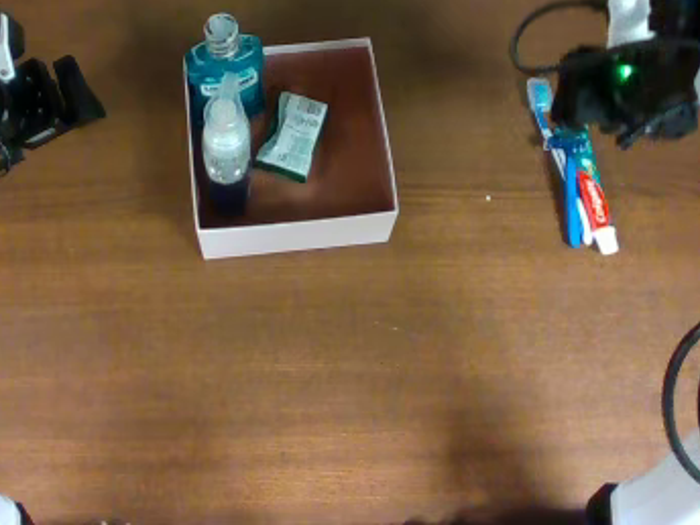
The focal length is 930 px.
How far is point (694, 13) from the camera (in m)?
0.591
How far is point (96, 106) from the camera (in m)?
0.880
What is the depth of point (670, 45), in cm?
61.3
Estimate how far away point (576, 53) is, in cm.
76.0
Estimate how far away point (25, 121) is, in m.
0.800
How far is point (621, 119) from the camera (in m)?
0.752
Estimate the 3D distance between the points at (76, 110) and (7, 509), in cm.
32.8
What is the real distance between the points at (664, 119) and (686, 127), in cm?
2.0
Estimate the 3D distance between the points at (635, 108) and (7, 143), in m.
0.520
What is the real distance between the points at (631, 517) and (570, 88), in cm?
33.4
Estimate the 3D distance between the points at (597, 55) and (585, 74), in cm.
2.0
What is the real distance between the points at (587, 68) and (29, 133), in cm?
47.0
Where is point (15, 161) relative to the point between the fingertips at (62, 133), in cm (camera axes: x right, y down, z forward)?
-4.3, 2.8, -0.8
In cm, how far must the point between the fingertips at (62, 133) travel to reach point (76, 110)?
10.0
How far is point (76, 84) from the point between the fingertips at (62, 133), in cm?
10.3
